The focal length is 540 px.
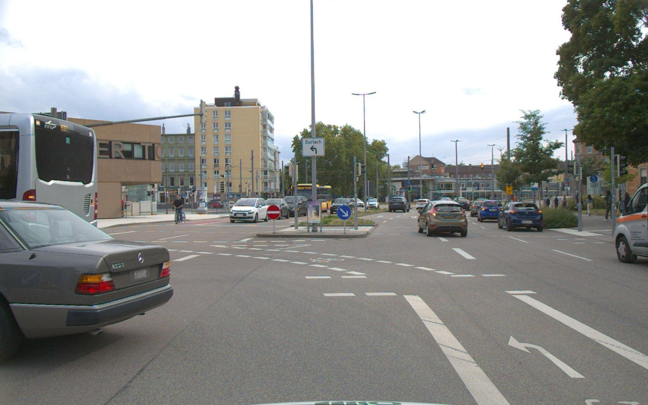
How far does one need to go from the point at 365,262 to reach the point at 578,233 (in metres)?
15.2

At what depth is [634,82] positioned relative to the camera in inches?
1154

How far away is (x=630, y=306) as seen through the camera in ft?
26.1

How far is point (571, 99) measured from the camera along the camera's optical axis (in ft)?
116

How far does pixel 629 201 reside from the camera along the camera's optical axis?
13.2 metres

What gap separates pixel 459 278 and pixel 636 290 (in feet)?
9.98

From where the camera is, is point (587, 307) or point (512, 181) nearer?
point (587, 307)

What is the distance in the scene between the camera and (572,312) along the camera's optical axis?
7.54 meters

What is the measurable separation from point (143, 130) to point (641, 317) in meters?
44.1

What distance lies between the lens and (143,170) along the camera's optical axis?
46.0 meters

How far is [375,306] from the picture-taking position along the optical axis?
7816 mm

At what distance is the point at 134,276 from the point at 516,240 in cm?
1765

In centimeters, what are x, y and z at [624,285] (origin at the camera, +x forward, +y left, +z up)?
(986, -534, -149)

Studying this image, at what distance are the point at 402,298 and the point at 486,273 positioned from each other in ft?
11.6

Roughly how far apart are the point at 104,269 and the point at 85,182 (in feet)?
31.5

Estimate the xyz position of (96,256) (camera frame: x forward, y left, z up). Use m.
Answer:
(4.78, 2.04, -0.48)

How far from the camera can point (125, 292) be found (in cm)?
490

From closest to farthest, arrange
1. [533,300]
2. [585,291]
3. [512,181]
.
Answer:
[533,300]
[585,291]
[512,181]

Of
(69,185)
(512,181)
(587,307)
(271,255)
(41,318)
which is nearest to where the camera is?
(41,318)

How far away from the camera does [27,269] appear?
4731 millimetres

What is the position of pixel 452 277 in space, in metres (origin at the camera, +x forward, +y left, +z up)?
(10.74, -2.42, -1.48)

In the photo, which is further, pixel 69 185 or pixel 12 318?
pixel 69 185

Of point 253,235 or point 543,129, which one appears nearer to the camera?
point 253,235
